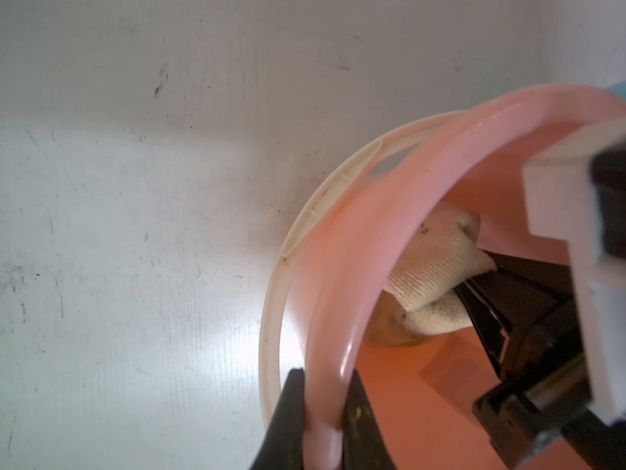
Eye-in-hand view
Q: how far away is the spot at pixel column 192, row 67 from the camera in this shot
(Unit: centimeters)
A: Maybe 21.3 centimeters.
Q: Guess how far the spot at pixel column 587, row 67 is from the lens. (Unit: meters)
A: Estimated at 0.351 meters.
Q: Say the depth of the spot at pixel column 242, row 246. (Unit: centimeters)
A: Around 24.1 centimeters.
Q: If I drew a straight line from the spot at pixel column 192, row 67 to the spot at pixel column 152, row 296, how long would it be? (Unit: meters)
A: It comes to 0.177 meters.
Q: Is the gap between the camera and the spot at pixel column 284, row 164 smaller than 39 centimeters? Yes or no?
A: Yes
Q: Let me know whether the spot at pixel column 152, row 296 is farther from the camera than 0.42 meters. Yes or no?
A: No
